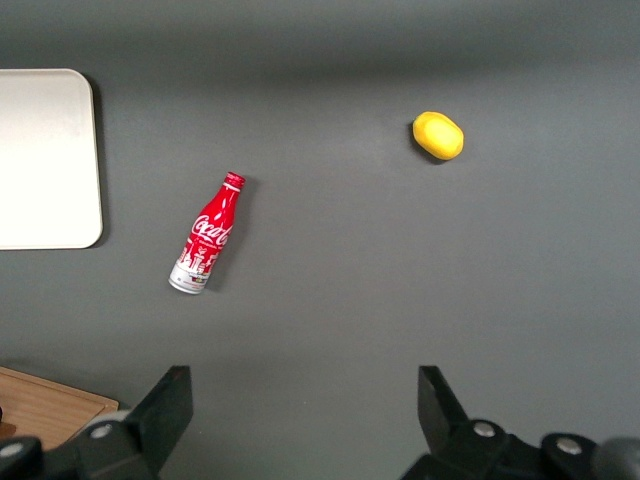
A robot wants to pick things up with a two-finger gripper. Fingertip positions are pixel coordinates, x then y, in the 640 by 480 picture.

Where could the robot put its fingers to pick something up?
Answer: [[191, 222], [233, 243]]

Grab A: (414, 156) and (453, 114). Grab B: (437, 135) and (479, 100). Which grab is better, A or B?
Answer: A

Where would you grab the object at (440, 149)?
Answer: [[415, 156], [456, 119]]

